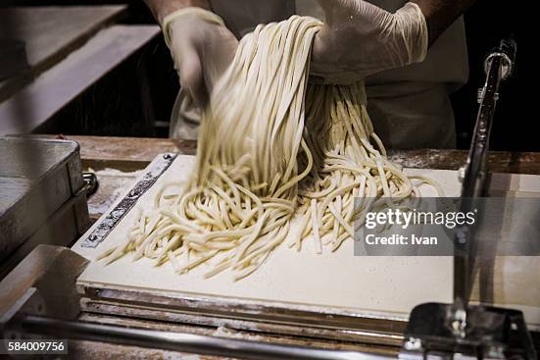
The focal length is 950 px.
3D dist the decorative metal plate near column 129, row 200 to the white latex glove near column 199, row 49: 0.25 m
lens-to-decorative metal plate distance: 1.39 m
front-most of the white latex glove near column 199, row 49, the metal rod near column 479, row 168: the metal rod
real distance pixel column 335, row 171 to pixel column 269, row 138: 0.12 m
pixel column 335, row 171 camera range: 1.39 m
